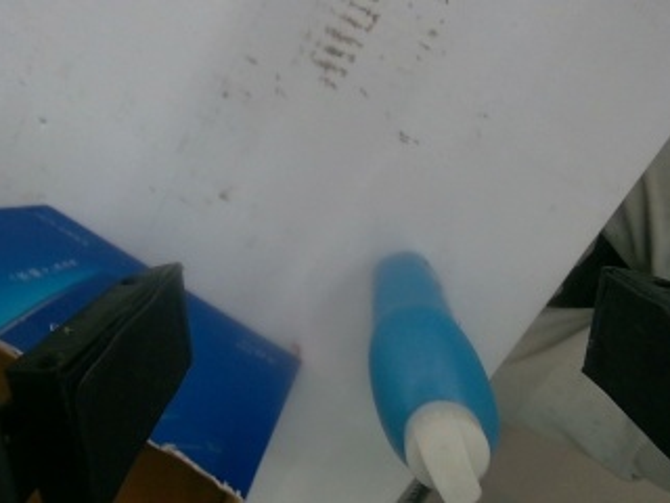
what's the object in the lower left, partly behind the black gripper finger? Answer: a blue cardboard box
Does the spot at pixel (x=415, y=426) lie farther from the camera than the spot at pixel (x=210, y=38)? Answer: no
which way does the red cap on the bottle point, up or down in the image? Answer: down, but the cap is white, not red
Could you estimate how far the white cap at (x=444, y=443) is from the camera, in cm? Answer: 17.5cm
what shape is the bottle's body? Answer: rounded, tapering to a narrower end
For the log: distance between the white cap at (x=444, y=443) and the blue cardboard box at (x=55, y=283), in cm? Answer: 24.6cm
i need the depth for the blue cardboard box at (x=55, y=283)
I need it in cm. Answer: 28.1cm
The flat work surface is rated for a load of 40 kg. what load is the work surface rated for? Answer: 40 kg
